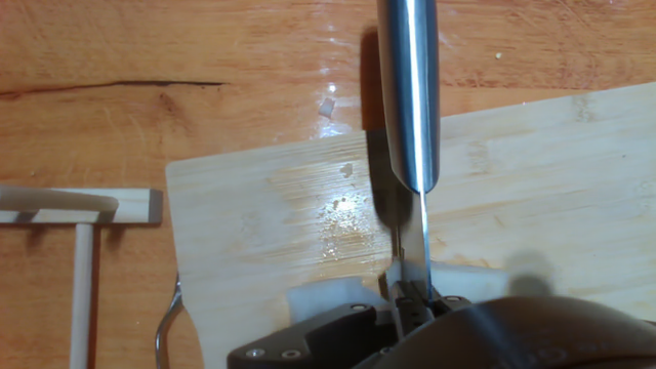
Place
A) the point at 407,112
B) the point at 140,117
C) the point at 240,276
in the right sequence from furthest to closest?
the point at 140,117, the point at 240,276, the point at 407,112

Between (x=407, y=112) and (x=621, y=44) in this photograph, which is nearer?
(x=407, y=112)

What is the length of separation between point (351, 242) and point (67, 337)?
0.568 feet

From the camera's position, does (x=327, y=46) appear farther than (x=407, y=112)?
Yes

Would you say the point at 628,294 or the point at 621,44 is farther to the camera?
the point at 621,44

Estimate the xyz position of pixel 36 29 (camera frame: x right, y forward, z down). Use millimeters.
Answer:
(-184, 286, -97)

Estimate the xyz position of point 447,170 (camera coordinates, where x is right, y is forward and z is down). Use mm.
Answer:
(65, 266, -9)

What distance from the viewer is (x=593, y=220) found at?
10.37 inches

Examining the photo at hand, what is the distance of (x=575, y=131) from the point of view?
267 mm

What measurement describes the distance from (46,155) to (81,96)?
1.60 inches

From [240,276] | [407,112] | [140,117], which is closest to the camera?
[407,112]

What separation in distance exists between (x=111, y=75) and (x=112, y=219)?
0.091 m

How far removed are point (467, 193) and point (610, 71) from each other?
121 millimetres

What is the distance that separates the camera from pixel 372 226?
26.3cm

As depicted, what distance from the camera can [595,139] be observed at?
0.267 m

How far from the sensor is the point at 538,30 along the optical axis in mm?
288

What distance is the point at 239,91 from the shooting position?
283 millimetres

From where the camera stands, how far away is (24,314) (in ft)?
0.884

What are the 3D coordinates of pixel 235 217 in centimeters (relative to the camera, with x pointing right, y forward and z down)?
(-5.6, 26.1, 1.8)

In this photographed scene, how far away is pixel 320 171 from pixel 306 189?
0.041ft

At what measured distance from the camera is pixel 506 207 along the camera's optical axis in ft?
0.866

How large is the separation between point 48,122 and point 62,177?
0.115 ft

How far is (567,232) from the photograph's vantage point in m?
0.263
